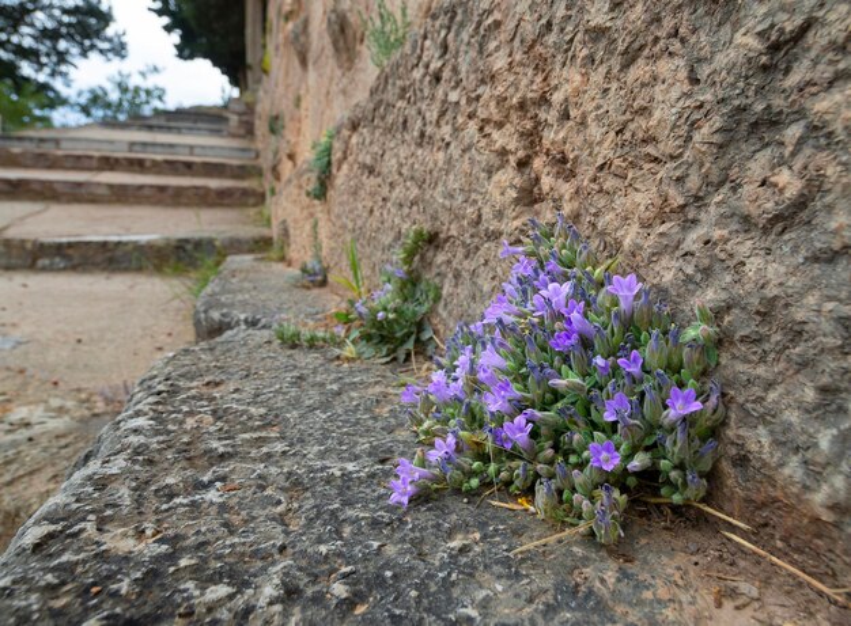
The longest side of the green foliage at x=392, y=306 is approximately 0.180 metres.
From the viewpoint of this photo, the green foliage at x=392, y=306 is 1.008 metres away.
